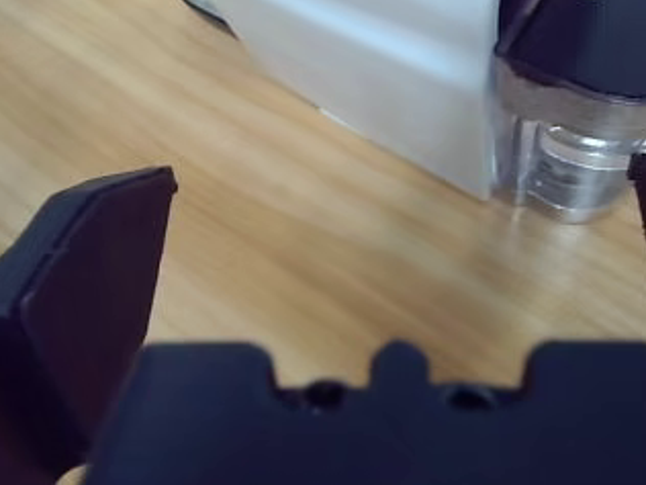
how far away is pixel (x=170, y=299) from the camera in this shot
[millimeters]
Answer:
390
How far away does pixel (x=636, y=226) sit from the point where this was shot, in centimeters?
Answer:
32
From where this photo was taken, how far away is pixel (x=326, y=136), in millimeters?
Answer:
388
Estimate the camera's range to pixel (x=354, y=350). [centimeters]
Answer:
35
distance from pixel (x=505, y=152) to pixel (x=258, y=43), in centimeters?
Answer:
16
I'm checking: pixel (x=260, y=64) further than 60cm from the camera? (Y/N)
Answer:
N
